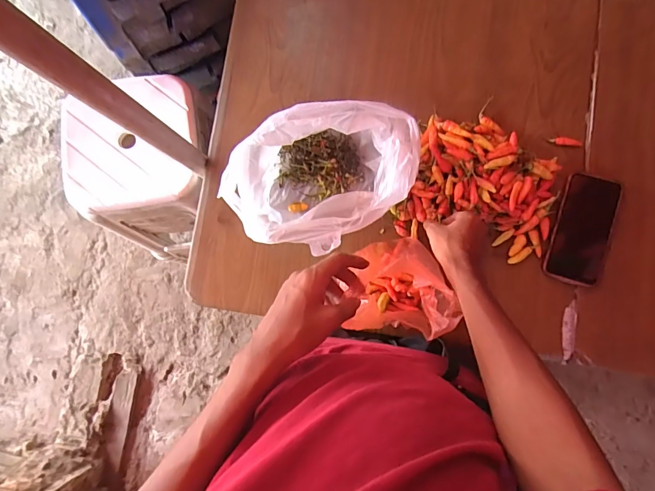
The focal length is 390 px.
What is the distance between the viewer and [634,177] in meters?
0.607

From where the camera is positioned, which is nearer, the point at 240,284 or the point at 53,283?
the point at 240,284

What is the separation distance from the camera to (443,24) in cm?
66.4

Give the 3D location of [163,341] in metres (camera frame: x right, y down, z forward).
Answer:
(-0.585, 0.342, 1.405)

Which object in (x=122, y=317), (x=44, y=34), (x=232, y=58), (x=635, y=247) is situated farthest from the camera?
(x=122, y=317)

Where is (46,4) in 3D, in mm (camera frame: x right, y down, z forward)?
(-1162, -998, 1632)

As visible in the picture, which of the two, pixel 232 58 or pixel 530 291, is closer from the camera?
pixel 530 291

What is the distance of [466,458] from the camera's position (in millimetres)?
284

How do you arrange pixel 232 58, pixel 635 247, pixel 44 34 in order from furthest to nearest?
pixel 232 58, pixel 635 247, pixel 44 34

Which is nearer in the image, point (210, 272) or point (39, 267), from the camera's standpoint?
point (210, 272)

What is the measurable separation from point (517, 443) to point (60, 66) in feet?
1.773

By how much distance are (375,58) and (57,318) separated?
4.704ft

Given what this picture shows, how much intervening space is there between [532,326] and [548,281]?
0.075 metres

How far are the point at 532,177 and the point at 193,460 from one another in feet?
1.882

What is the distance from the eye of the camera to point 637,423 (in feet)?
4.033

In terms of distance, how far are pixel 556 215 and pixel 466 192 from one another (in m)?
0.140

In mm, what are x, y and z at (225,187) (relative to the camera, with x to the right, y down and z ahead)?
(-147, -83, 570)

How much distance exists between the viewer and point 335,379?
350mm

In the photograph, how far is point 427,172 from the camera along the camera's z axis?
0.622 meters

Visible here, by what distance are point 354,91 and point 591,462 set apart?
582 millimetres

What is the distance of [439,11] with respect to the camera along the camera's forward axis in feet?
2.185

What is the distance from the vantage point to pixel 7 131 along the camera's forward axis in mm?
1542

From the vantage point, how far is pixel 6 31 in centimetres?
31.9
